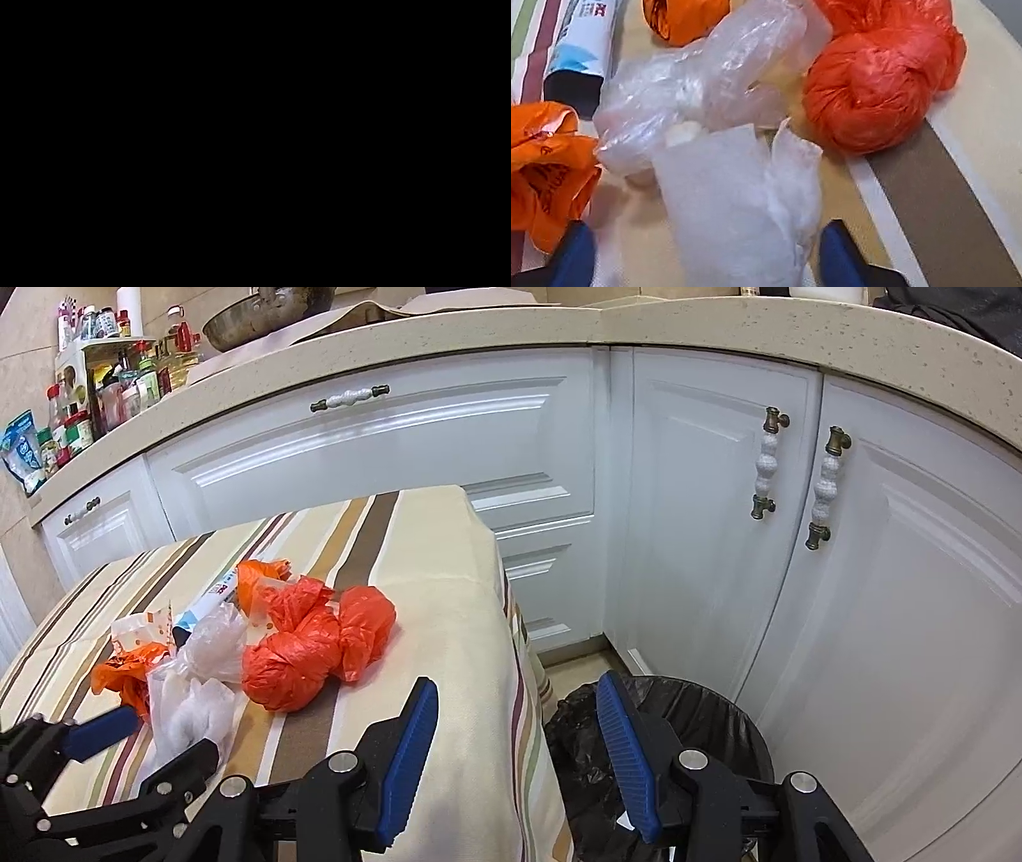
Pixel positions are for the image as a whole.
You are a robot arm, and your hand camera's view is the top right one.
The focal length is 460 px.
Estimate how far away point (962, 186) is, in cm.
13.8
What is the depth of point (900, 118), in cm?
13.5
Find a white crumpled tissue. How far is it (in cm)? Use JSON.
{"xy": [741, 224], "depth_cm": 11.1}
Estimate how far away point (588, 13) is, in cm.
21.2
